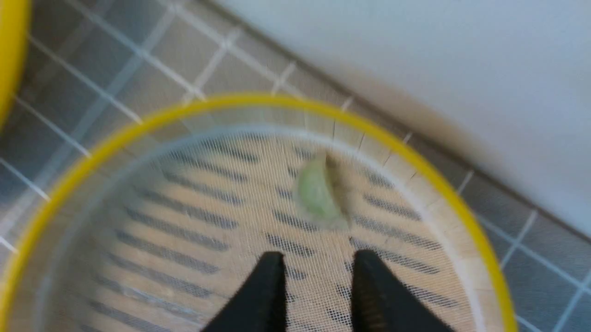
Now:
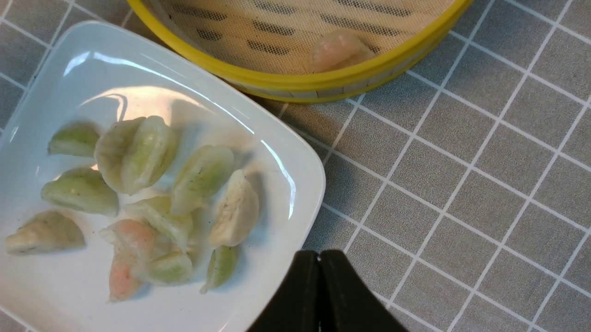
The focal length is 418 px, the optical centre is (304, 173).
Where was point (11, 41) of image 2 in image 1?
out of view
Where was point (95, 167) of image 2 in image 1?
out of view
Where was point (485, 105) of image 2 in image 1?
out of view
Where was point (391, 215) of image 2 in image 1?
out of view
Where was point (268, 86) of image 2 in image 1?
out of view
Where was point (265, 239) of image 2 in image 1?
out of view
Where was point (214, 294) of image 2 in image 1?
out of view
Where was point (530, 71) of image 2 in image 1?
out of view
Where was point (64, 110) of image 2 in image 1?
out of view
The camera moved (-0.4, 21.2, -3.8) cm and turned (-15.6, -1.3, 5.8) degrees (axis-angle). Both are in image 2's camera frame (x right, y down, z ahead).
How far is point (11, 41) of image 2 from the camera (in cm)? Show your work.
Same point in image 1: out of view, so can't triangulate
Estimated depth ≈ 36.2 cm
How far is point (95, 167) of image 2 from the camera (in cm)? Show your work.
Same point in image 1: out of view, so can't triangulate
Estimated depth ≈ 33.8 cm
